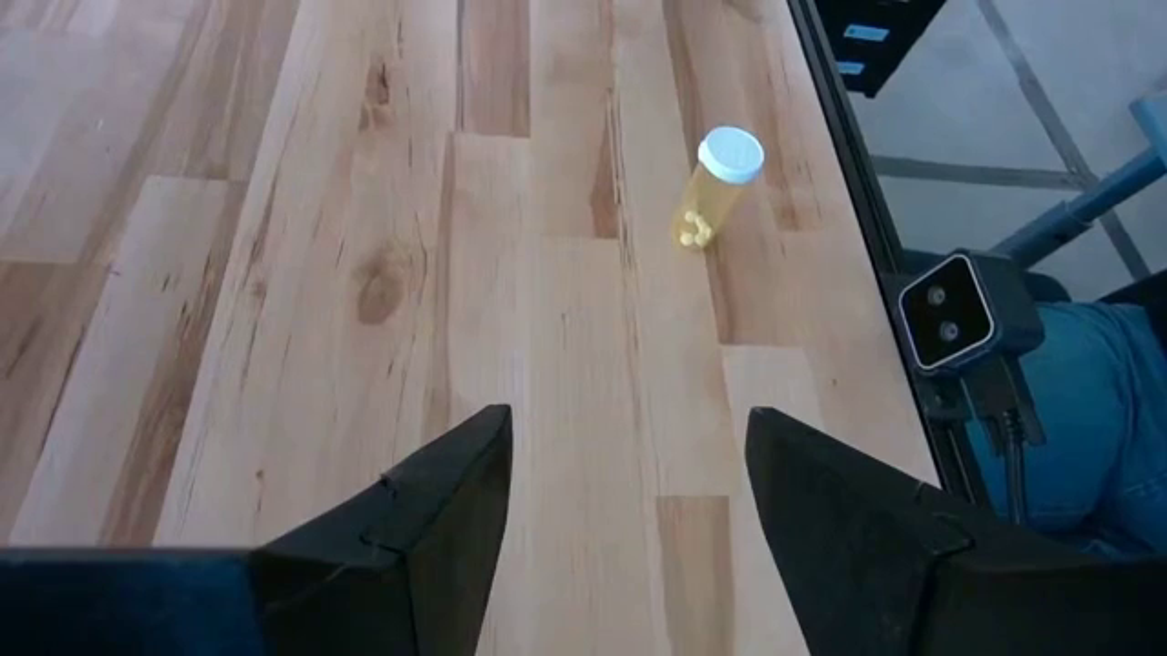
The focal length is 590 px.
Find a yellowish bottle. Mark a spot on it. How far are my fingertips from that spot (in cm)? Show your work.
Where the fingertips would meet: at (642, 436), depth ≈ 11.0 cm
Yellowish bottle: at (732, 153), depth ≈ 25.1 cm
Ahead = object depth - fingertip depth = 25.1 - 11.0 = 14.1 cm
Right of the fingertips ≈ 5.1 cm
Down from the fingertips ≈ -9.5 cm
Straight-line distance = √(ahead² + right² + down²) = √(14.1² + 5.1² + (-9.5)²) = 17.8 cm
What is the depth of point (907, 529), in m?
0.06
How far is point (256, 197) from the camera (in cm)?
27.3
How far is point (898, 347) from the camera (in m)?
0.29
